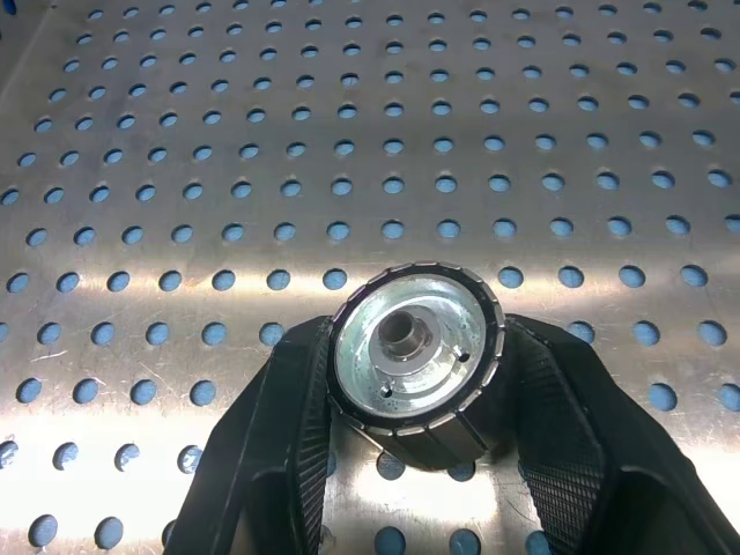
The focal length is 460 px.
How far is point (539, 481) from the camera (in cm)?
7.7
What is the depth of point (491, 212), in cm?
13.2
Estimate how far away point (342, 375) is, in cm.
9.0
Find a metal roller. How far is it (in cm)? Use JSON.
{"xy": [417, 376], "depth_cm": 8.5}
